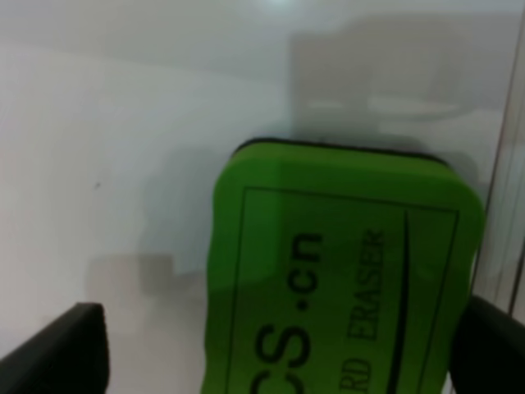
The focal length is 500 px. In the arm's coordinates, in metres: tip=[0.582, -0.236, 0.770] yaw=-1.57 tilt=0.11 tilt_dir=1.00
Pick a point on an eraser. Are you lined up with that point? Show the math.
Eraser: at (345, 287)
Where the gripper would land: (275, 316)
Offset right in the image ≈ 0.017 m
Offset up in the image ≈ 0.009 m
Image right, in the arm's axes = (cos(yaw), sin(yaw)) = (cos(-1.57), sin(-1.57)) = (0.001, -1.000)
Image up, in the arm's axes = (-sin(yaw), cos(yaw)) = (1.000, 0.001)
Move = offset right × image right + offset up × image up = 0.017 × (0.001, -1.000) + 0.009 × (1.000, 0.001) = (0.009, -0.017) m
Target = tip + move = (0.582, -0.236) + (0.009, -0.017) = (0.591, -0.253) m
Distance to move = √(0.009² + (-0.017)²) = 0.019 m
Lined up (within 0.02 m)? 0.019 < 0.02, so yes
